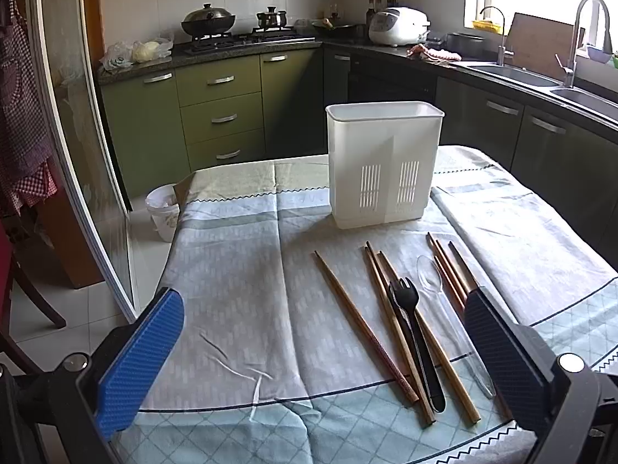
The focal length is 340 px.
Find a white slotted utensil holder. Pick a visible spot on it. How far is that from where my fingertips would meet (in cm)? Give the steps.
Where the fingertips would meet: at (322, 285), depth ≈ 13.1 cm
White slotted utensil holder: at (385, 165), depth ≈ 41.7 cm
Ahead = object depth − fingertip depth = 41.7 − 13.1 = 28.6 cm
Right of the fingertips ≈ 7.7 cm
Down from the fingertips ≈ -7.4 cm
Distance = √(ahead² + right² + down²) = √(28.6² + 7.7² + (-7.4)²) = 30.5 cm
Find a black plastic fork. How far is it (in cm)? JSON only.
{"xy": [413, 333], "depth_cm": 31.2}
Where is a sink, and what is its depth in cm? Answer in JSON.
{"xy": [592, 100], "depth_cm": 98.6}
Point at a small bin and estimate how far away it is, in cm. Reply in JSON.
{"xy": [163, 208], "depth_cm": 143.7}
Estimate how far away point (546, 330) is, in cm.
29.4
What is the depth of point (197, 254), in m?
0.42
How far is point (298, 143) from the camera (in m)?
2.10
